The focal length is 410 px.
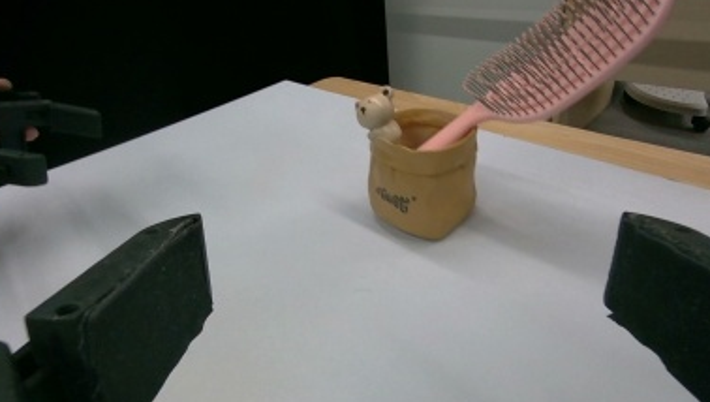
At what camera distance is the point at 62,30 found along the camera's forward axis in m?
1.05

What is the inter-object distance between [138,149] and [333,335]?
1.360 feet

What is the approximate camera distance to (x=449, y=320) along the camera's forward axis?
0.798 ft

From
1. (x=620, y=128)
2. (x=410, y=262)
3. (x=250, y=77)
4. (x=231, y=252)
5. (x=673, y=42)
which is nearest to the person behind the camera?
(x=410, y=262)

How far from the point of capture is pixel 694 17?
106.7 centimetres

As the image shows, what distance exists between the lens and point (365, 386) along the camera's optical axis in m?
0.22

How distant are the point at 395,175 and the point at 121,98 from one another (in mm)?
1193

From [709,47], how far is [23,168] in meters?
1.49

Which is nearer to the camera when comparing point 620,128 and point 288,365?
point 288,365

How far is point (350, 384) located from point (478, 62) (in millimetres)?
1549

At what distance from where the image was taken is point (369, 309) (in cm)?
25.9

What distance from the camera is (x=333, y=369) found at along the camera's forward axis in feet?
0.74

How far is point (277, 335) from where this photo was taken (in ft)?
0.83

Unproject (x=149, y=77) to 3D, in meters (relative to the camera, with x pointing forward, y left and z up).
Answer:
(1.243, 0.616, 0.370)

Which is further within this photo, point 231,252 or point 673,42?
point 673,42

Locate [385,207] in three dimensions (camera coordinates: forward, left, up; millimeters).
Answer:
(309, -24, -5)

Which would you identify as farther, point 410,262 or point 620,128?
point 620,128

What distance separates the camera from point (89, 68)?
44.00 inches

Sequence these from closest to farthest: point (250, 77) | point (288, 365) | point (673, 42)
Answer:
point (288, 365)
point (673, 42)
point (250, 77)

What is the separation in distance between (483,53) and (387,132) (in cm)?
141.1

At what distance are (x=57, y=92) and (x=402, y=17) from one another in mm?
1256

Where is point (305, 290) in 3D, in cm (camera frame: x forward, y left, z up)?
(28.1, 3.4, -6.1)

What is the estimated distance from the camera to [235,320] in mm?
268
